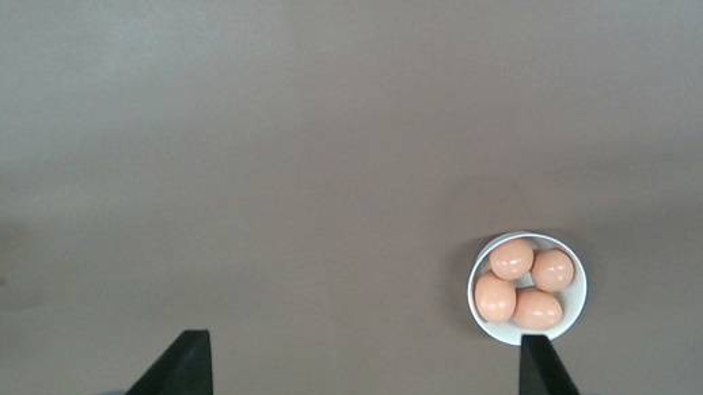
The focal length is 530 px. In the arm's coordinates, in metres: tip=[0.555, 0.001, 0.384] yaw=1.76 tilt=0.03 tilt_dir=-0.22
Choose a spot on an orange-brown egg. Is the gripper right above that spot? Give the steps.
Orange-brown egg: at (539, 308)
Spot straight below the gripper: (394, 160)
Gap right in the picture ~ 0.142 m
Gap up in the picture ~ -0.144 m
Picture right, in the arm's axes = (cos(yaw), sin(yaw)) = (cos(1.76), sin(1.76)) = (-0.188, 0.982)
Picture up, in the arm's axes = (-sin(yaw), cos(yaw)) = (-0.982, -0.188)
Move = gap right * picture right + gap up * picture up = 0.142 * (-0.188, 0.982) + (-0.144) * (-0.982, -0.188) = (0.115, 0.167) m
New position = tip + move = (0.555, 0.001) + (0.115, 0.167) = (0.670, 0.168) m
Distance to move = sqrt(0.115**2 + 0.167**2) = 0.203 m
Lined up (within 0.02 m)? 0.203 >= 0.02, so no
